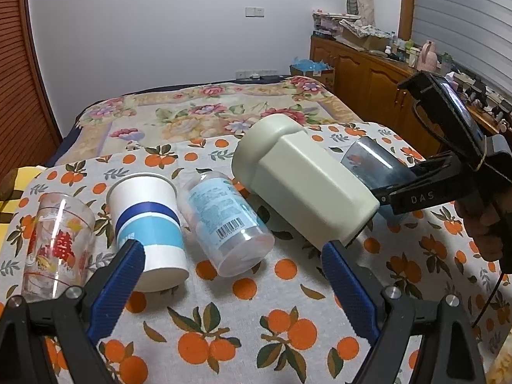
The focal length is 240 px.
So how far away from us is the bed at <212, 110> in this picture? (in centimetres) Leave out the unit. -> 104.2
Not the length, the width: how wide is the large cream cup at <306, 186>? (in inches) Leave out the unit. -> 2.9
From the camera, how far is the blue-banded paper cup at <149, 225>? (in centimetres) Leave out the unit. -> 16.8
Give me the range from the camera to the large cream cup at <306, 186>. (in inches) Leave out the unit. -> 7.4
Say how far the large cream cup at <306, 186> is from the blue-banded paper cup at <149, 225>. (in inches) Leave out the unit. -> 5.0
